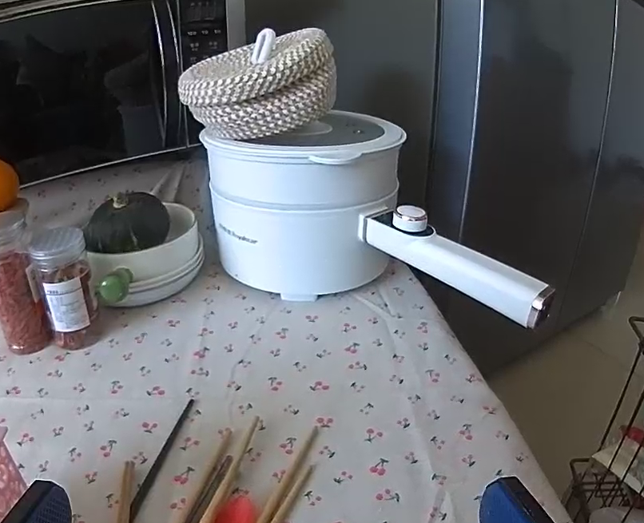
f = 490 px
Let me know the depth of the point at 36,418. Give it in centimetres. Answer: 37.3 cm
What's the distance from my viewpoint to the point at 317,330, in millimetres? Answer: 514 mm
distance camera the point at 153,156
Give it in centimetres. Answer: 69.3 cm
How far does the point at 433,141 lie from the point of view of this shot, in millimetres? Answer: 648 mm
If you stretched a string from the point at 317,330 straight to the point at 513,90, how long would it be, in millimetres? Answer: 413 mm
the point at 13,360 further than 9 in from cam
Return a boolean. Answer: true
